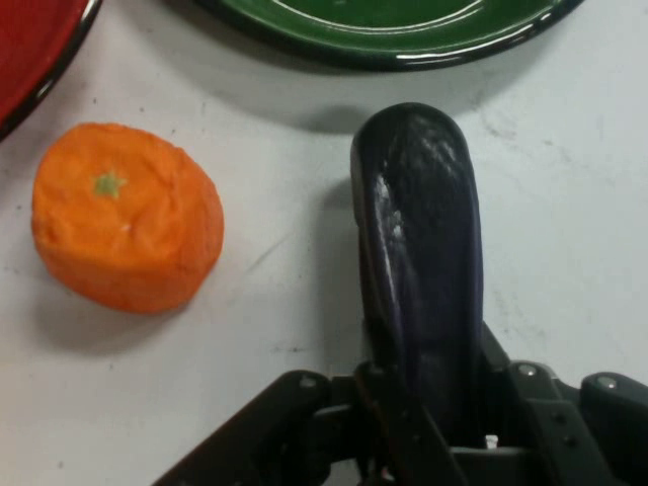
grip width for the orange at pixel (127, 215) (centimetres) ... 6.2
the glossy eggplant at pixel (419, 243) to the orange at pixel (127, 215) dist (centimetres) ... 8.6
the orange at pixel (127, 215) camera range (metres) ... 0.182
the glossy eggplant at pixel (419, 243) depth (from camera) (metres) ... 0.167
